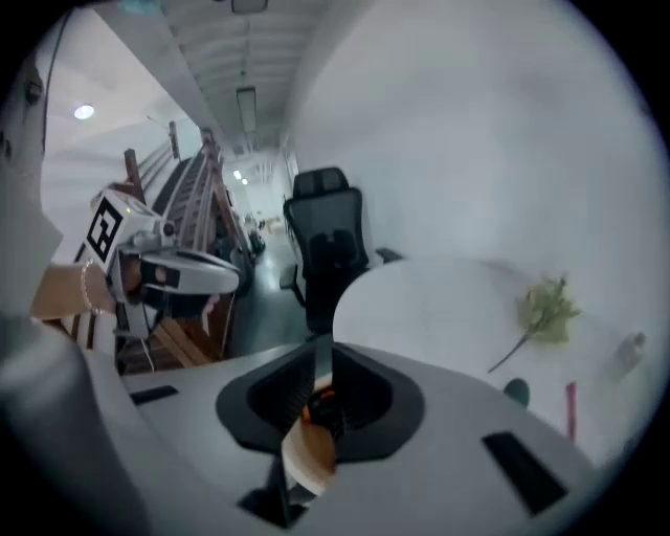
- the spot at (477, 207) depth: 42cm
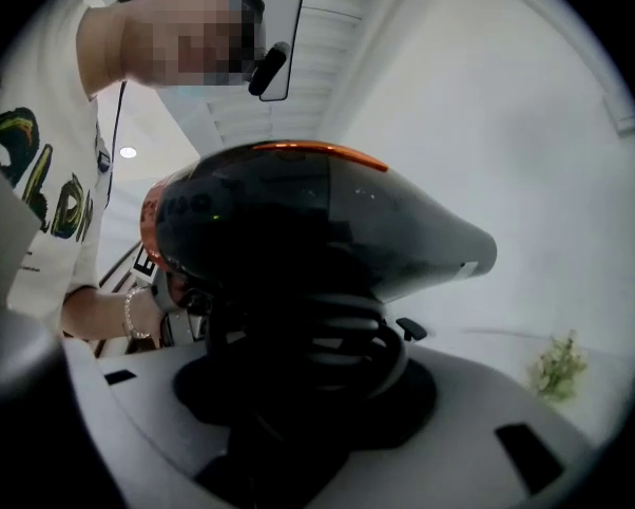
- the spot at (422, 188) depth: 63cm
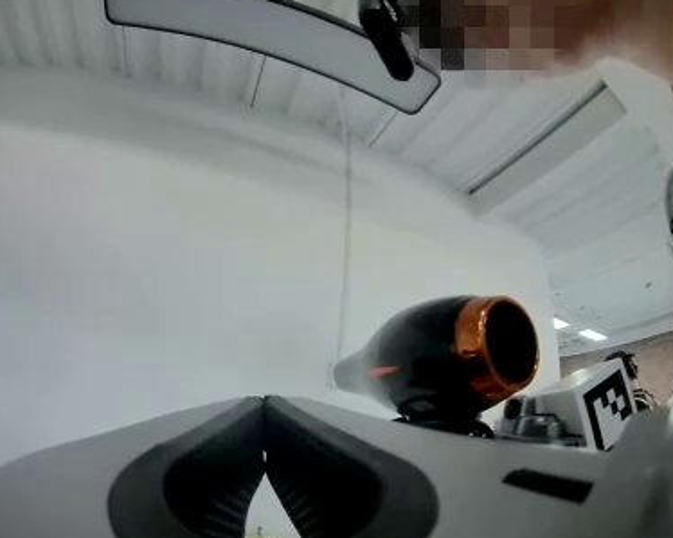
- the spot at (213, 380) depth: 74cm
